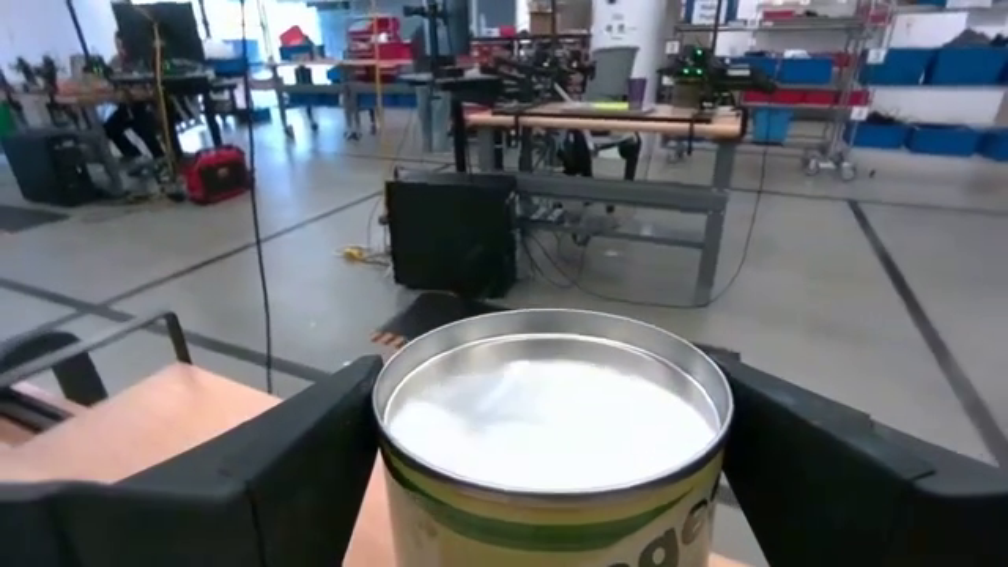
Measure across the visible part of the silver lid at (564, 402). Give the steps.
Actual size ≈ 6.5 cm
Endpoints: (375, 402), (730, 402)
Apparent size = 730 - 375 = 355 px
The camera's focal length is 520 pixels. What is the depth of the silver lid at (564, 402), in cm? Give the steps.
Distance from the camera = focal length · actual size / apparent size = 520 · 6.5 / 355 = 9.5 cm
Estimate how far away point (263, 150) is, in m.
5.38
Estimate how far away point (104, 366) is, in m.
2.07
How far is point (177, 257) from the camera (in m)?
3.16
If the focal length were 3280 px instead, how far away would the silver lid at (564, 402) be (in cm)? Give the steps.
Distance from the camera = focal length · actual size / apparent size = 3280 · 6.5 / 355 = 60.1 cm
